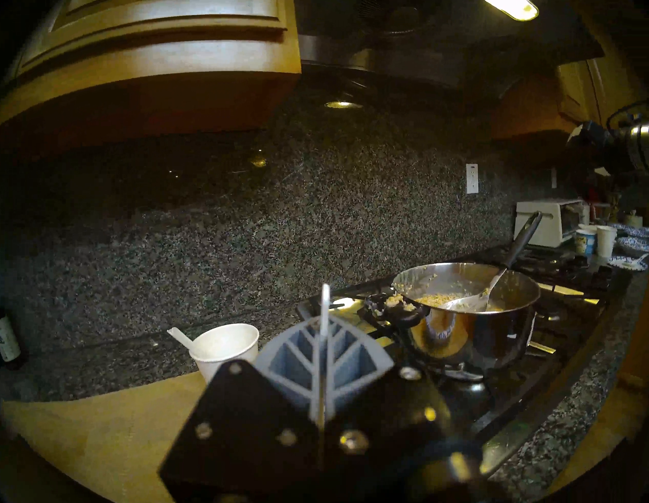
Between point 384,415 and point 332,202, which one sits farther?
point 332,202

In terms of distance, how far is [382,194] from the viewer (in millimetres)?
753

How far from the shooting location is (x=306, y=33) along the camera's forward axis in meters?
0.50

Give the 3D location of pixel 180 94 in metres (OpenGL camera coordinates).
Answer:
(-0.220, 0.239, -0.337)

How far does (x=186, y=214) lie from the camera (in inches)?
21.68

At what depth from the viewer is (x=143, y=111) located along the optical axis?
1.176 ft

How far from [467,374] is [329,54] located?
28.18 inches

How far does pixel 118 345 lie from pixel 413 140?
1.00 meters

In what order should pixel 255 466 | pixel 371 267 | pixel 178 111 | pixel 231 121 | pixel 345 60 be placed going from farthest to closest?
pixel 371 267
pixel 345 60
pixel 231 121
pixel 178 111
pixel 255 466

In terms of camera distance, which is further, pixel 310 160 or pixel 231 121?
pixel 310 160

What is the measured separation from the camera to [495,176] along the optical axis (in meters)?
0.96

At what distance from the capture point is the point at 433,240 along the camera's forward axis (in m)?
0.86

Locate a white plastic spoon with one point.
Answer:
(326, 314)

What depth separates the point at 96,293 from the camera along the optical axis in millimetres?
490

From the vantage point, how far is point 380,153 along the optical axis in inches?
28.73

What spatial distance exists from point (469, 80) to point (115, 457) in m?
1.24

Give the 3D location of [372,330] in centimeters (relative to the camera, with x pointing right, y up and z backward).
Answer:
(9.1, -15.0, -46.2)

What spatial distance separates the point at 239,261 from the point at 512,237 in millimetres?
1183
